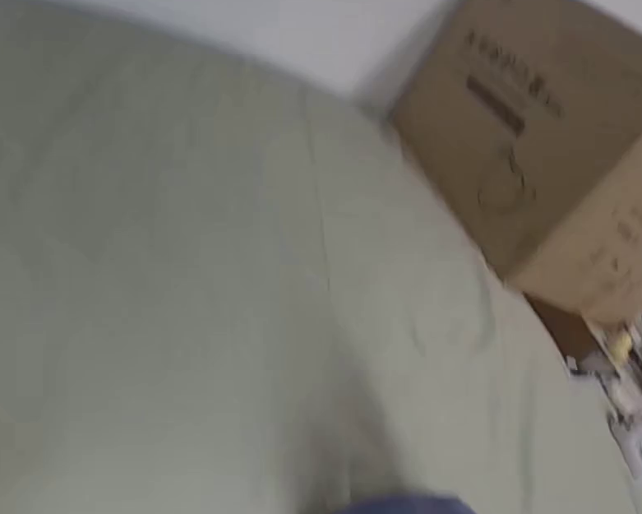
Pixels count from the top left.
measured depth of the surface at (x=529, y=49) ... 835 millimetres
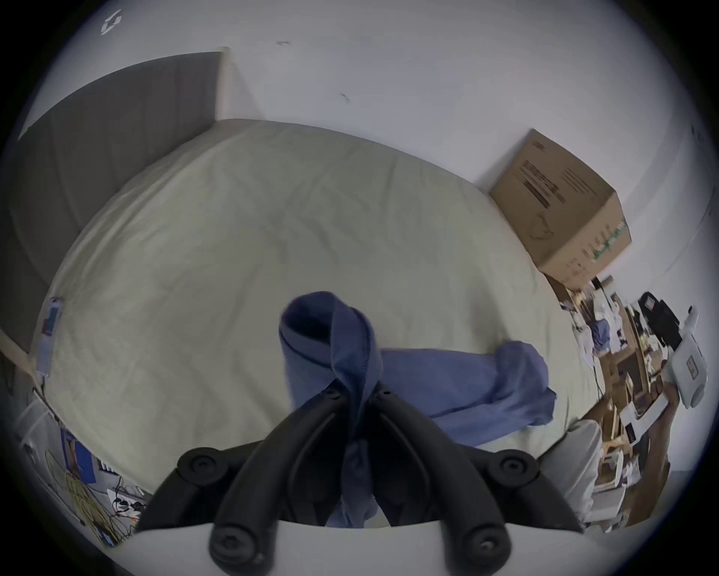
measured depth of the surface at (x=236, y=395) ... 201 millimetres
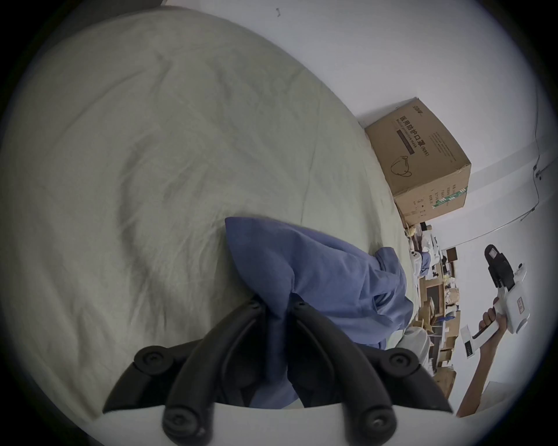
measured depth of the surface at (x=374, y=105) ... 781 millimetres
